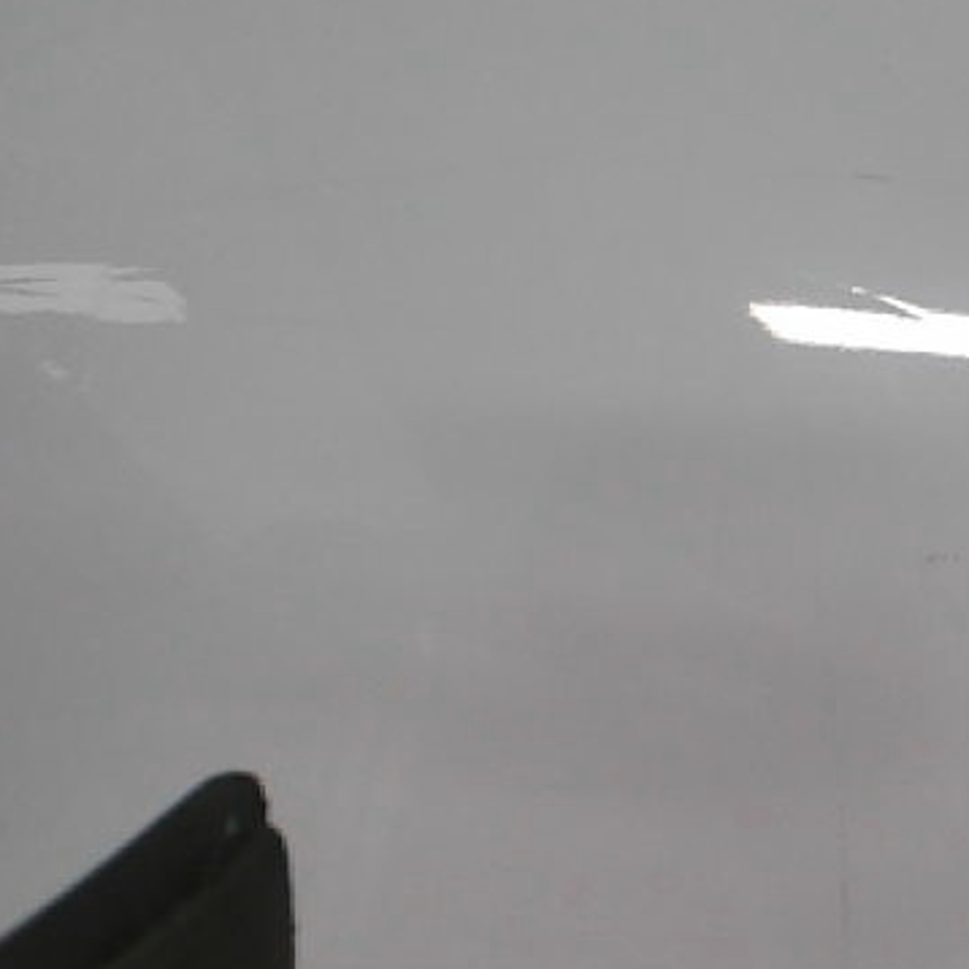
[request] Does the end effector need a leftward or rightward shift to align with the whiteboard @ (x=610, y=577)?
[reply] Left!
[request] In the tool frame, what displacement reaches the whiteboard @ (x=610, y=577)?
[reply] Left: 1.7 cm, down: 7.7 cm and forward: 23.3 cm.
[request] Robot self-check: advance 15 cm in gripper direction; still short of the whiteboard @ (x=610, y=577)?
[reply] Yes.
